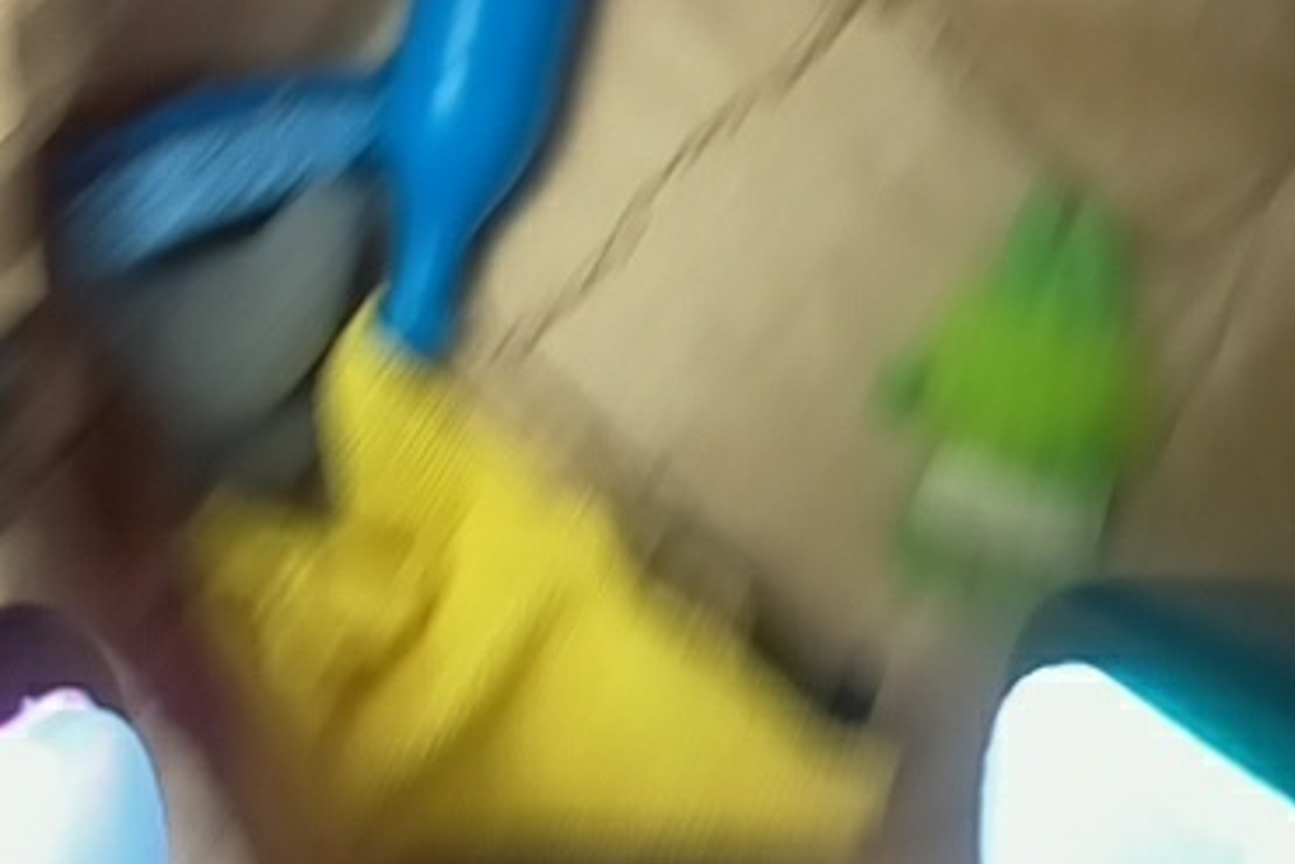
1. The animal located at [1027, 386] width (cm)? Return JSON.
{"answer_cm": 4.1}
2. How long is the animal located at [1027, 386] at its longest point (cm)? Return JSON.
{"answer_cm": 7.5}
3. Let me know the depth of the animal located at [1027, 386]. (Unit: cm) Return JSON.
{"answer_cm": 19.9}
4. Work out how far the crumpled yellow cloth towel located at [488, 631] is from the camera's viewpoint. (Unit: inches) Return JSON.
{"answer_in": 8.7}
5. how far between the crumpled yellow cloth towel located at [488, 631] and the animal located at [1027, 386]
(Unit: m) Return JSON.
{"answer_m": 0.108}
